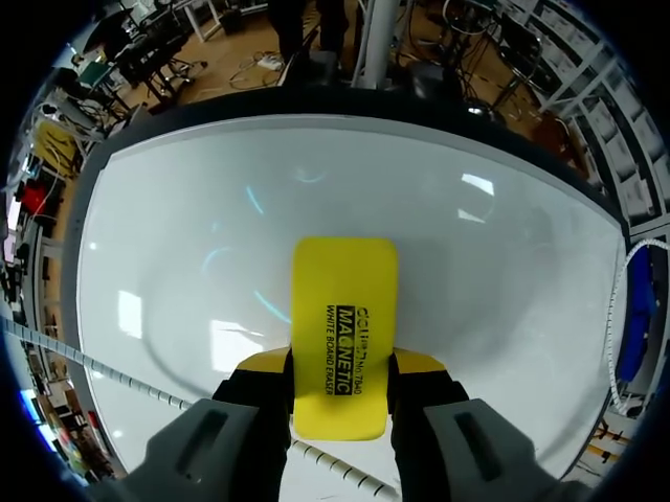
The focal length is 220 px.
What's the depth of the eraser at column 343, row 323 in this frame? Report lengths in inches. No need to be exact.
4 in.
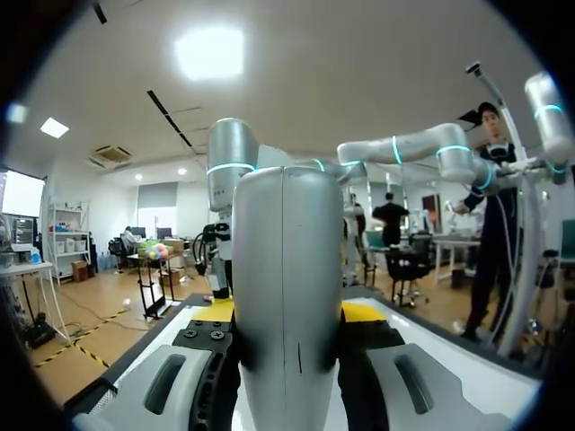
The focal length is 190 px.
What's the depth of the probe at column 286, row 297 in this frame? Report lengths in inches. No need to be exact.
3 in.
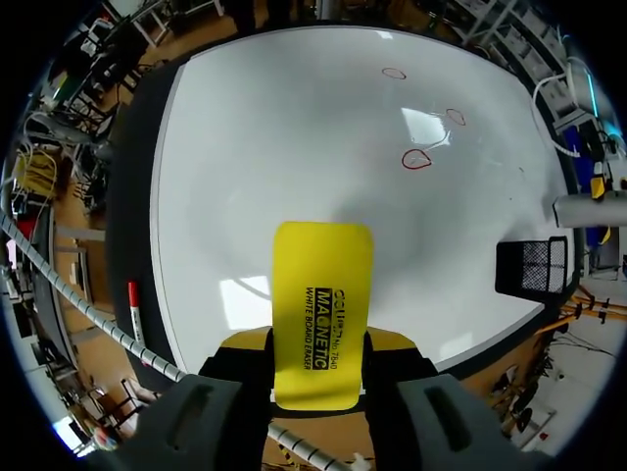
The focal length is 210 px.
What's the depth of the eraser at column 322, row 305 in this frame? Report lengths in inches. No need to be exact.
3 in.
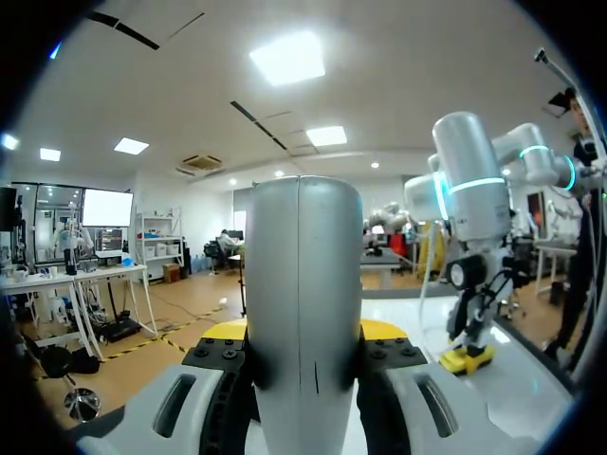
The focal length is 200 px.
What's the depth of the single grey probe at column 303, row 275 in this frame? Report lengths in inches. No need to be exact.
3 in.
